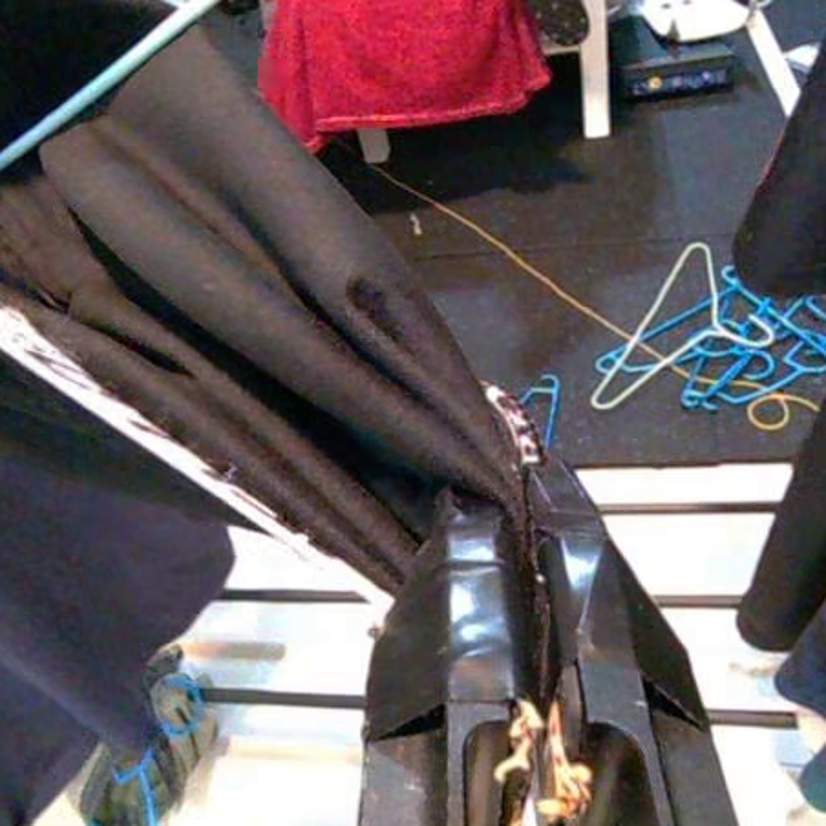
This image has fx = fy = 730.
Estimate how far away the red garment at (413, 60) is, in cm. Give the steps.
Real span ≈ 45.4 cm
Edges: (264, 60), (543, 60)
Span in the image = 543 - 264 = 279 px
Depth = focal length · real span / span in the image = 730 · 45.4 / 279 = 118.8 cm
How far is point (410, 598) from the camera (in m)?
0.07
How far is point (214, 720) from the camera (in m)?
0.83
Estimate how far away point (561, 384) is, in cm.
101.0
